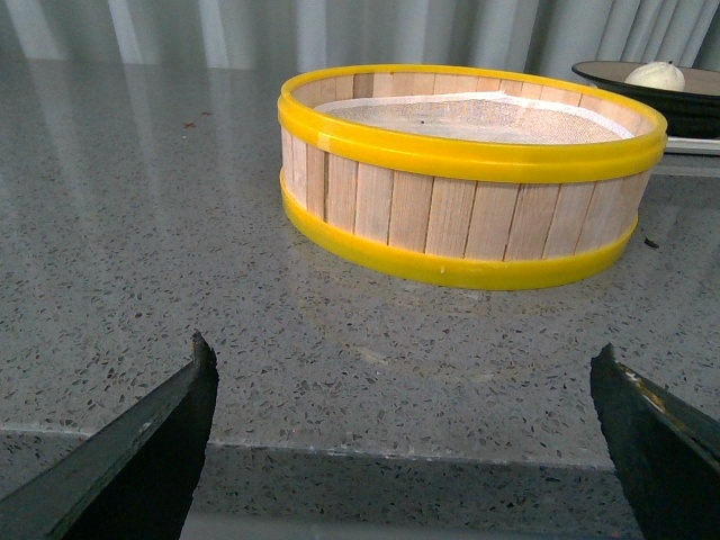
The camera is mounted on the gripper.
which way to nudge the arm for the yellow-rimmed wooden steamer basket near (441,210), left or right Right
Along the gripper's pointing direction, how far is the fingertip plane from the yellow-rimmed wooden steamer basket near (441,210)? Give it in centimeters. 10.6 cm
